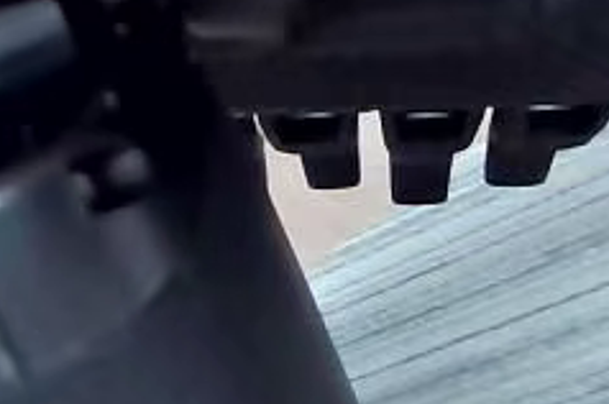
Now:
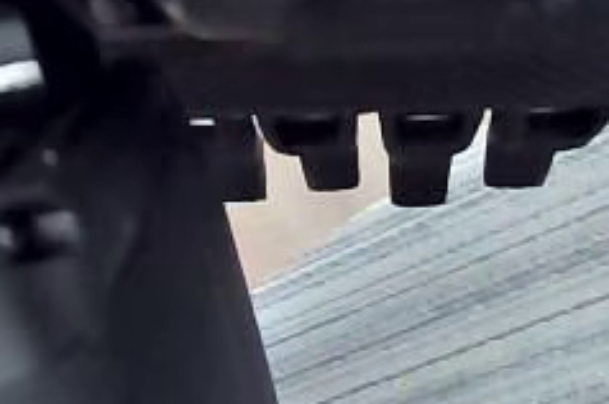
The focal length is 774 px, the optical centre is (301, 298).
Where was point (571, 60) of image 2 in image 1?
on the gripper
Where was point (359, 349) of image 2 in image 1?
[462, 298]
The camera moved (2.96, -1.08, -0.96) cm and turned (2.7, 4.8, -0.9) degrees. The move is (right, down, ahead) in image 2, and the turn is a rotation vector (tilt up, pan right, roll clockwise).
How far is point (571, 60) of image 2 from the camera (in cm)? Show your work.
Match in image 1: it moves with the camera, so can't triangulate
Depth by eye ≈ 6.5 cm
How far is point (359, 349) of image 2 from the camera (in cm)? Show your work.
Match in image 1: (462, 298)
Lens distortion: small
With the camera's turn undone = (462, 298) rotated by (-2.7, -4.8, 0.9) degrees = (395, 336)
Disparity in x = 395 − 359 = 36 px
Pixels from centre = 395 − 301 = 94 px
Depth = (focal length × move right − pixels from centre × move ahead) / disparity = (774 × 2.96 − 94 × (-0.96)) / 36 = (2291.04 − (-90.24)) / 36 = 2381.28 / 36 = 66.1 cm
